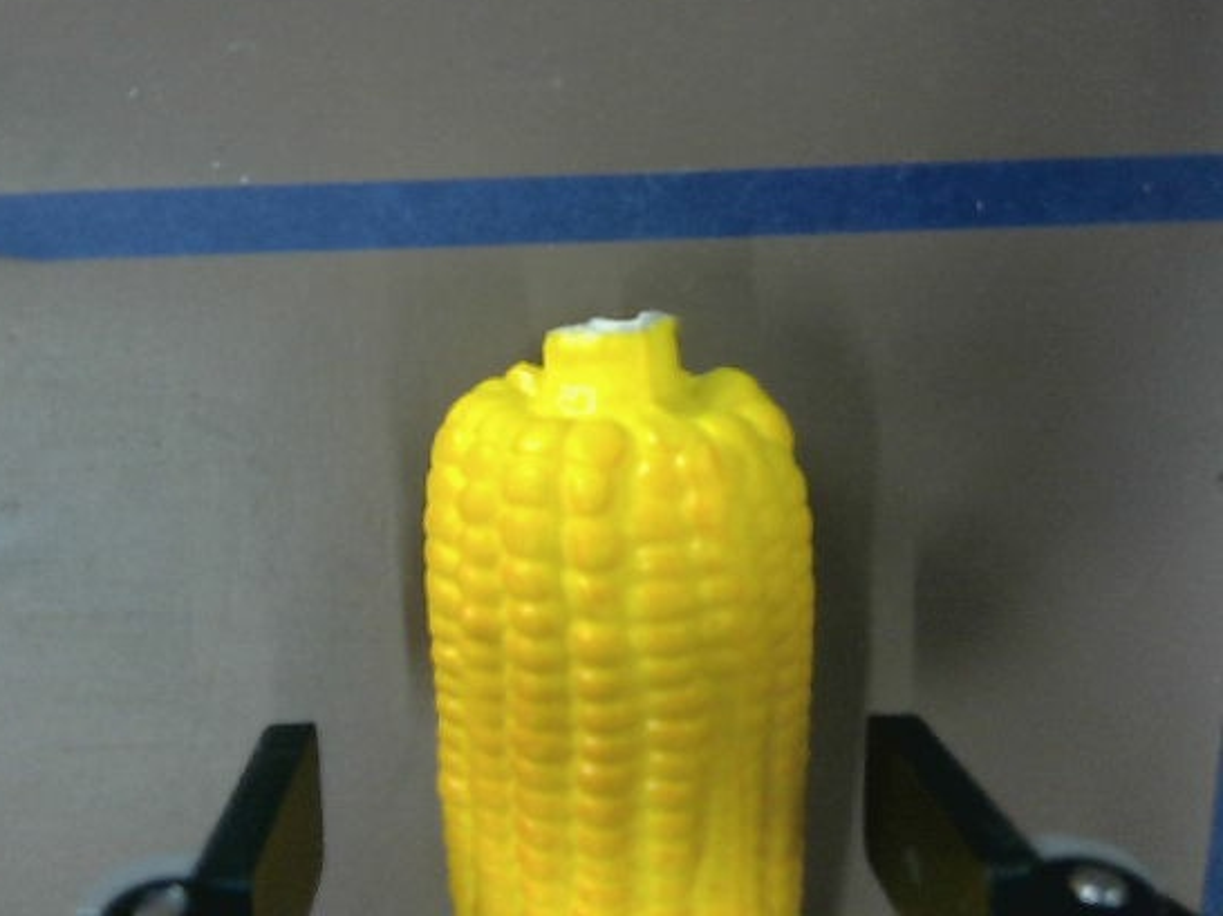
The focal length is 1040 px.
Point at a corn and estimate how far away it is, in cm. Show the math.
Position in the image: (623, 590)
Endpoints: (431, 614), (811, 614)
Size in the image = 811 − 431 = 380 px
Real size ≈ 4.8 cm
Distance from the camera = focal length × real size / size in the image = 1040 × 4.8 / 380 = 13.1 cm
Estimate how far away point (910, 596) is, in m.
0.168
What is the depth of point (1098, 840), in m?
0.177
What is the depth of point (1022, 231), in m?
0.156
